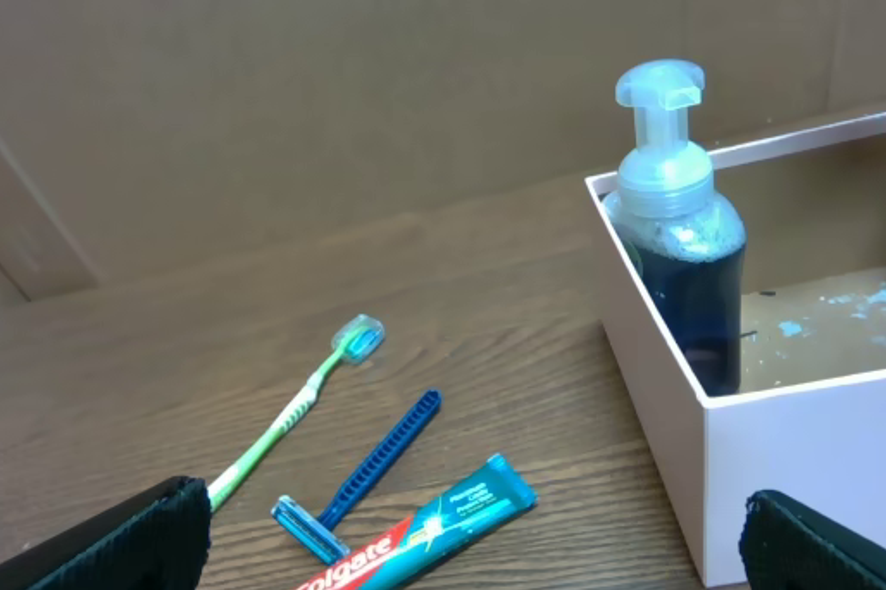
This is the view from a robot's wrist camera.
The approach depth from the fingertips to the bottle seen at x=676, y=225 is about 16.8 cm.
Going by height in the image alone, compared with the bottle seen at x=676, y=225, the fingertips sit lower.
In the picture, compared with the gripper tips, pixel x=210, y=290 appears higher.
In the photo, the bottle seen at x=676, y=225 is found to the right of the gripper.
